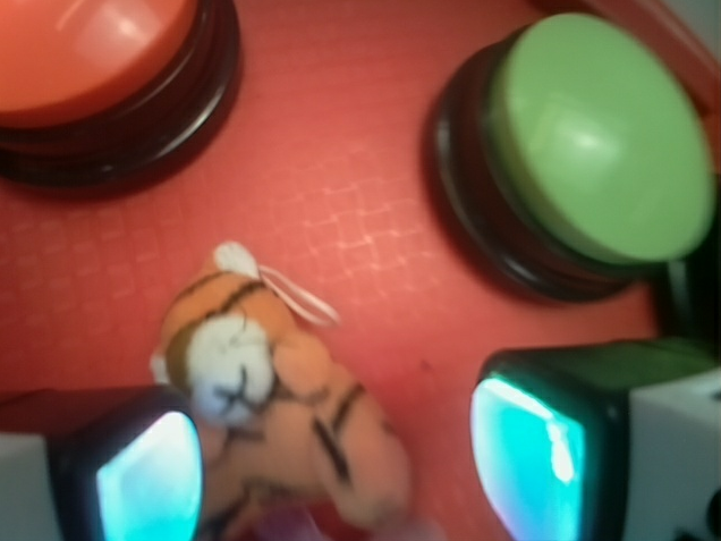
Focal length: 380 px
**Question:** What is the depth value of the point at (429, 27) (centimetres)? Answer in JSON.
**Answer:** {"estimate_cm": 13.1}

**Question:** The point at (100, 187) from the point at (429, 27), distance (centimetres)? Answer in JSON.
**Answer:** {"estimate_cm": 12.0}

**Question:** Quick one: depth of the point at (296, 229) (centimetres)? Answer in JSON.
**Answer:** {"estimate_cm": 10.9}

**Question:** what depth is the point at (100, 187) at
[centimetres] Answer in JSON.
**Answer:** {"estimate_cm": 9.8}

